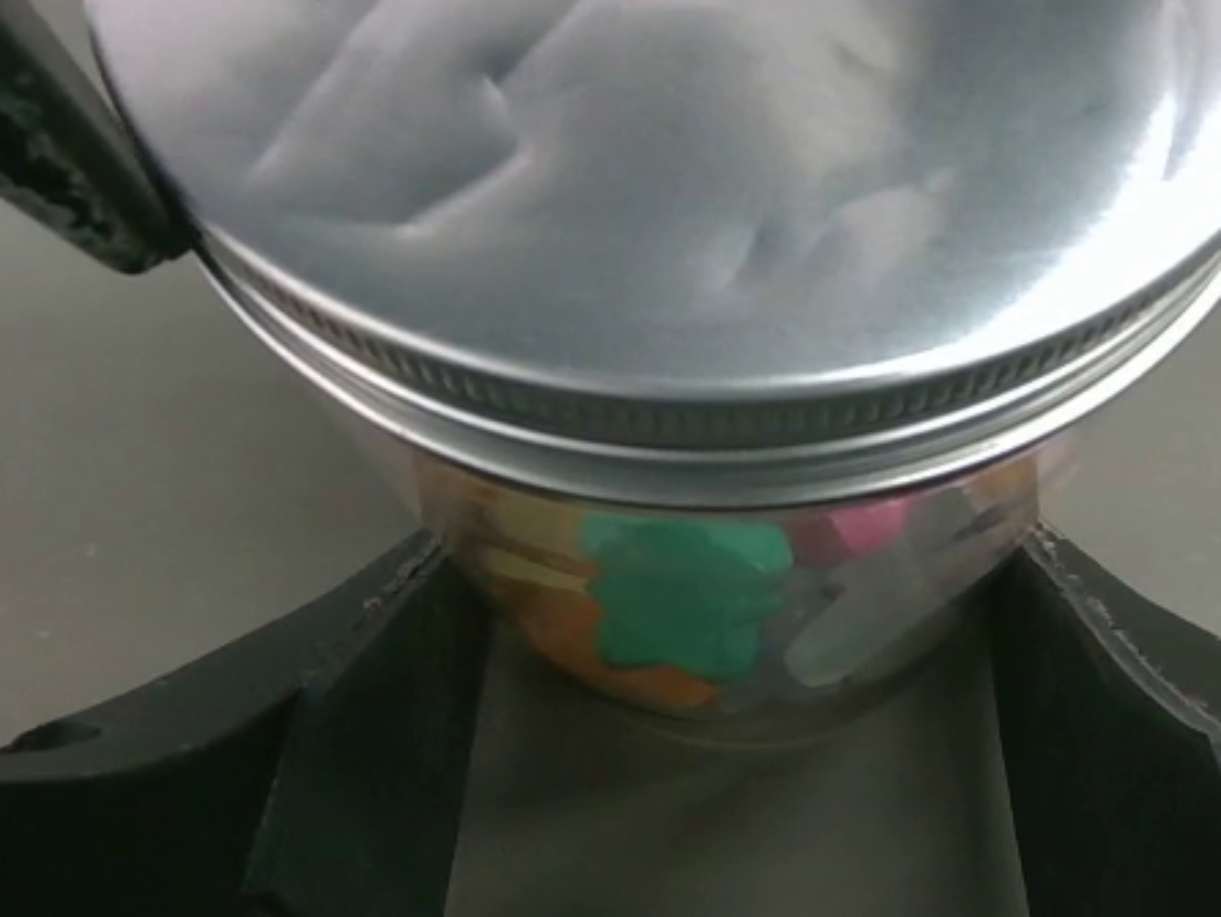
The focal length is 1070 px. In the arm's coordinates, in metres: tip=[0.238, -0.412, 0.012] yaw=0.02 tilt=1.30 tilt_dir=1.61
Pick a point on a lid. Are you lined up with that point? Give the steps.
Lid: at (748, 119)
Where the gripper would land, going straight down: (735, 538)
Gap right in the image: about 0.007 m
Gap up in the image: about -0.005 m (measured in the arm's xy plane; from this camera angle, the point appears above the landing spot)
Image right, in the arm's axes = (cos(yaw), sin(yaw)) = (cos(0.02), sin(0.02)) = (1.000, 0.020)
Image up, in the arm's axes = (-sin(yaw), cos(yaw)) = (-0.020, 1.000)
Move = gap right * image right + gap up * image up = 0.007 * (1.000, 0.020) + (-0.005) * (-0.020, 1.000) = (0.007, -0.005) m
Goal = tip + move = (0.238, -0.412) + (0.007, -0.005) = (0.245, -0.417) m
Distance to move = sqrt(0.007^2 + (-0.005)^2) = 0.009 m
Lined up (within 0.02 m)? 0.009 < 0.02, so yes
